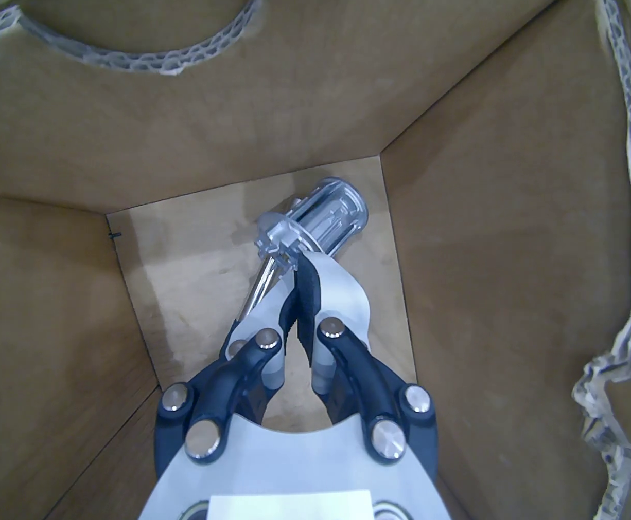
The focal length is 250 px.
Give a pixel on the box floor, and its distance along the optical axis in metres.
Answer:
(190, 274), 0.191 metres

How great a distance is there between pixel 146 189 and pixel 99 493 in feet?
0.574

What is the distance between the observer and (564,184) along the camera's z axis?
0.262ft

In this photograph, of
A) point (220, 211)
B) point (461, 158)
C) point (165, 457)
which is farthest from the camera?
point (220, 211)

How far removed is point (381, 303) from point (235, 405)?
6.46 inches

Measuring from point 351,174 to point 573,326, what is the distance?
159mm

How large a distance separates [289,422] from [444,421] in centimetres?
12.6

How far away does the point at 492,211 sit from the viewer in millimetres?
111

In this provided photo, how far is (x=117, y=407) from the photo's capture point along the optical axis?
15.1 centimetres

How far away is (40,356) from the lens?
0.364 feet

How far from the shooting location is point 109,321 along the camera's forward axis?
0.163 m

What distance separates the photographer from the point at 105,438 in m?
0.137

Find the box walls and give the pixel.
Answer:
(499, 218)

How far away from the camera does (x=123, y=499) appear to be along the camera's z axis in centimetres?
13.5

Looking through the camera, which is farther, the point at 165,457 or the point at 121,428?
the point at 121,428

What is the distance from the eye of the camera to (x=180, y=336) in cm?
19.4

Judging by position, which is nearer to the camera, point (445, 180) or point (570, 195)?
point (570, 195)

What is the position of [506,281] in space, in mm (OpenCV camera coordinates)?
(87, 11, 113)

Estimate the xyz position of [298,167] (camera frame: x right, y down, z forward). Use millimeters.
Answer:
(-14, -68, 184)
